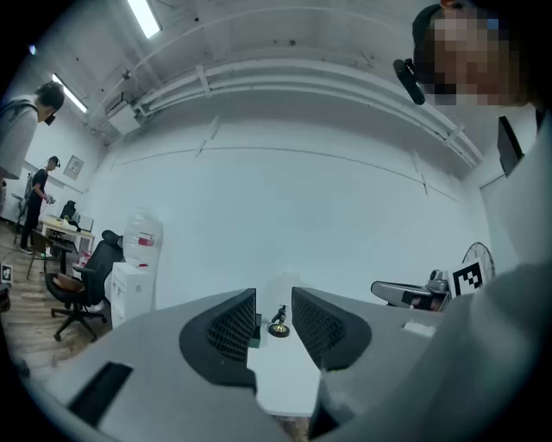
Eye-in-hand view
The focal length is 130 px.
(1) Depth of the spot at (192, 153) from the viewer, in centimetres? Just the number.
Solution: 121.2
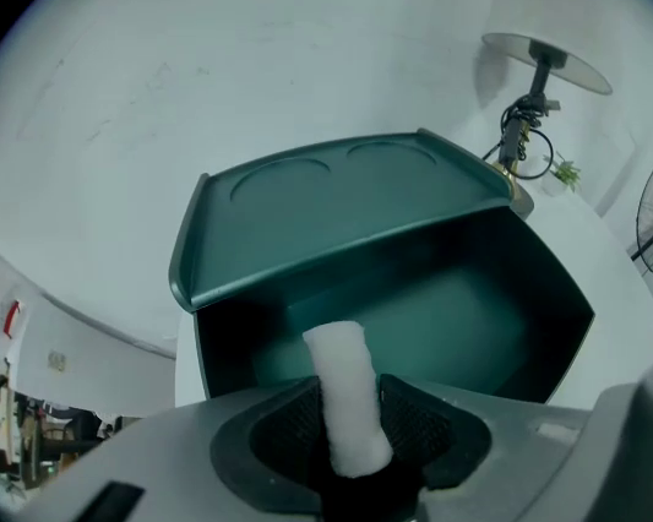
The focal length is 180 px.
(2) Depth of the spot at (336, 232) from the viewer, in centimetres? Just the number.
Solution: 10.5
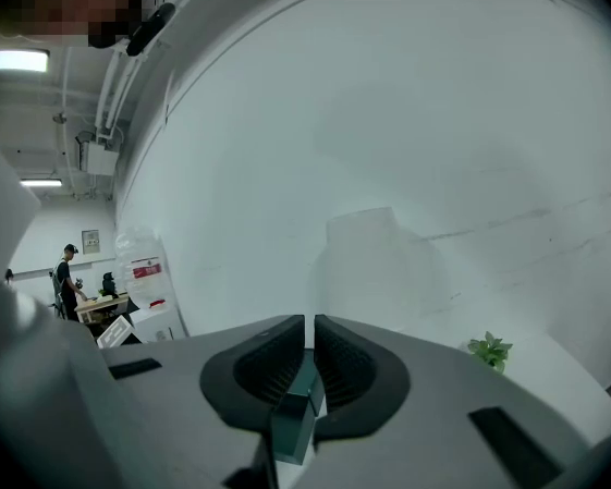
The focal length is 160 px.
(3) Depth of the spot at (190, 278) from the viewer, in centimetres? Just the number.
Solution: 72.5
